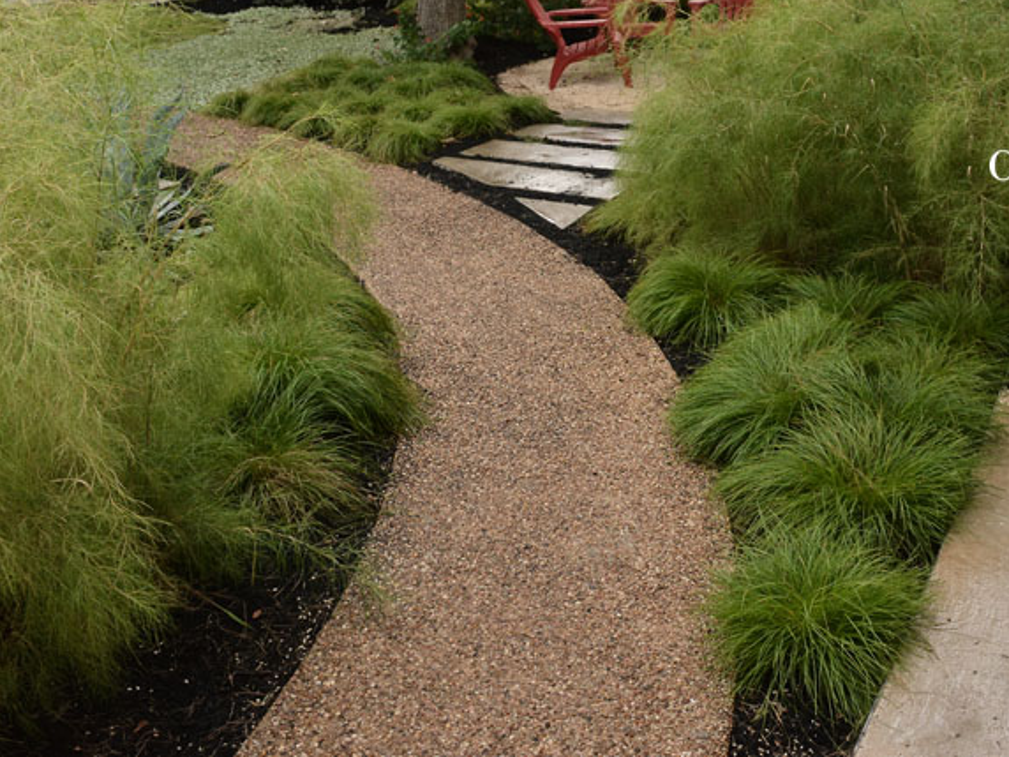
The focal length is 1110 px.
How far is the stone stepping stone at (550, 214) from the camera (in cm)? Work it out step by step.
Endpoints: (517, 200), (593, 207)
True span ≈ 38.0 cm
Span in the image = sqrt((593 - 517)^2 + (207 - 200)^2) = 76 px
Distance from the camera = focal length * true span / span in the image = 1110 * 38.0 / 76 = 555.0 cm
